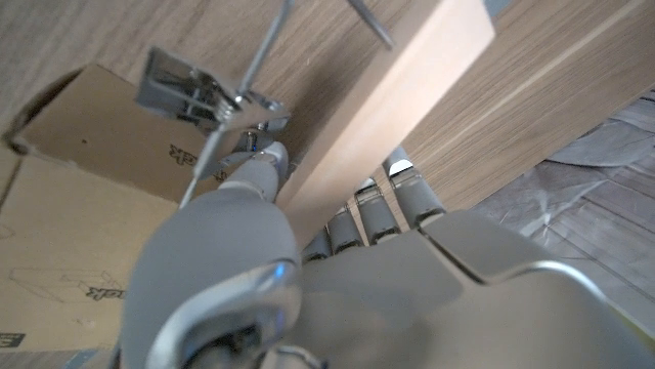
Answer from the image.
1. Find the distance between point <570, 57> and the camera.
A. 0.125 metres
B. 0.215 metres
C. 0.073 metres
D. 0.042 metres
B
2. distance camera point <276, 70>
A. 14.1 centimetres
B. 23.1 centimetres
A
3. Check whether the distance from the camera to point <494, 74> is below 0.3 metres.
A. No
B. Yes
B
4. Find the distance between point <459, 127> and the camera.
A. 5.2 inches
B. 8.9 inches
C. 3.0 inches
B
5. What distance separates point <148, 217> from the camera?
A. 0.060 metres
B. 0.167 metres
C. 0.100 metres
C
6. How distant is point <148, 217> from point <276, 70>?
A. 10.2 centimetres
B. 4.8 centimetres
A
